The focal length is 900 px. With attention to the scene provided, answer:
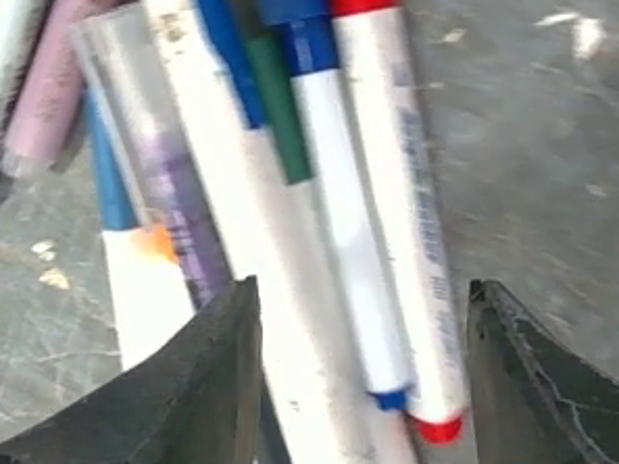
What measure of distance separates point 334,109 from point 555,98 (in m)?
0.045

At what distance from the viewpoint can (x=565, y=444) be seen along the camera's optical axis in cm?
8.0

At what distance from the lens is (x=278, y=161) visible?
0.176 meters

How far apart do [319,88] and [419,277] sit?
4.4 centimetres

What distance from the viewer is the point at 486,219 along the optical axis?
7.41 inches

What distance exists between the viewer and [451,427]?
0.194m

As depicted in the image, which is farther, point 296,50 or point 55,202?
point 55,202

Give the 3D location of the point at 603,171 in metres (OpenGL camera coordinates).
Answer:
(0.061, 0.012, -0.181)

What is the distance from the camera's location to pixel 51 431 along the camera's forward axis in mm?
87

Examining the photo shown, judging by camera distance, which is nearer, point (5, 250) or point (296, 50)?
point (296, 50)

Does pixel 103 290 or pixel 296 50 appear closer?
pixel 296 50

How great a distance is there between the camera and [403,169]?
17.9 centimetres

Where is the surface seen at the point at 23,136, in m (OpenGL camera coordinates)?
(-0.060, 0.020, -0.194)

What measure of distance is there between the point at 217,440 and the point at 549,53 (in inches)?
4.42

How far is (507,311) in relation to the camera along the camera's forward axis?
0.124m

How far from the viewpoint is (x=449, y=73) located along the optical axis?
182 millimetres

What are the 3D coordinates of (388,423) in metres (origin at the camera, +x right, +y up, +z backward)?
(0.018, -0.042, -0.198)

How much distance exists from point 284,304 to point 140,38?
0.058 metres

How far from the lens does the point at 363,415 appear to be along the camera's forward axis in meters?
0.193

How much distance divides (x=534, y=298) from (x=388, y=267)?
0.033 meters
